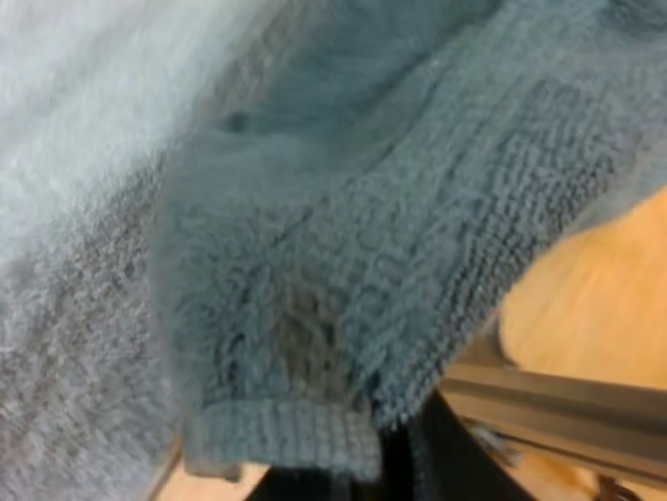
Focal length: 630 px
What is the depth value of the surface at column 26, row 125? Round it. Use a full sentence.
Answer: The distance from the camera to the surface at column 26, row 125 is 27 centimetres.
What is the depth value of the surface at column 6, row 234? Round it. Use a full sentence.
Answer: The distance from the camera to the surface at column 6, row 234 is 27 centimetres.
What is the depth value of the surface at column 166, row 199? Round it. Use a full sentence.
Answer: The distance from the camera to the surface at column 166, row 199 is 29 centimetres.
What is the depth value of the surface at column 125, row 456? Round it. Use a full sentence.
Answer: The distance from the camera to the surface at column 125, row 456 is 28 centimetres.
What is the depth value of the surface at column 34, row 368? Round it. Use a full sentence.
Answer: The distance from the camera to the surface at column 34, row 368 is 27 centimetres.
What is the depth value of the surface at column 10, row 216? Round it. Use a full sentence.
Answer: The distance from the camera to the surface at column 10, row 216 is 27 centimetres.
